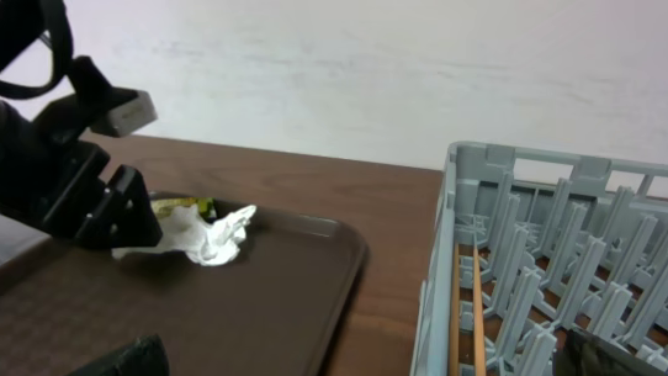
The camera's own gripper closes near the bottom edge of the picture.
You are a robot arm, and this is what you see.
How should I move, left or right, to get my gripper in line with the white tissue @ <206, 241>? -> Left.
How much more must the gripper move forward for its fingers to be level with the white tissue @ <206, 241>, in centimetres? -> 27 cm.
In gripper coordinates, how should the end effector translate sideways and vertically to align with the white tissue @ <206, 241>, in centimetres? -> Left: 14 cm, then down: 11 cm.
